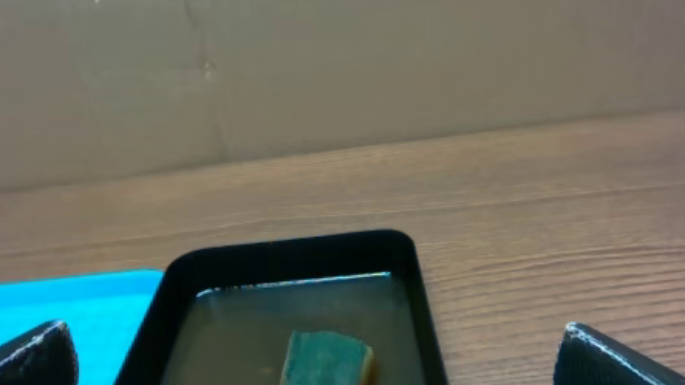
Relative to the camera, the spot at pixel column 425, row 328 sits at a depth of 0.321 meters.
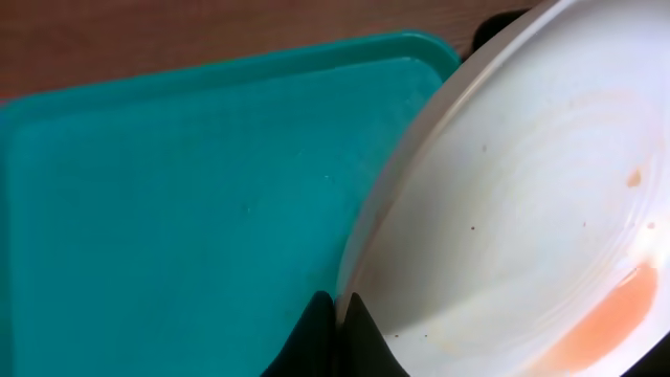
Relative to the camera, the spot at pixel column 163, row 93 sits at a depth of 0.286 meters.
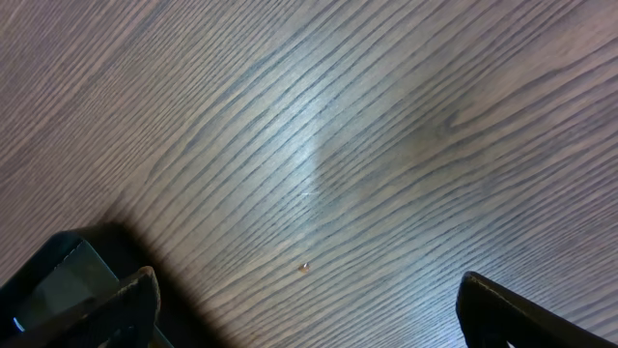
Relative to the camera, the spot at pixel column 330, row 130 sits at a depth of 0.231 meters.
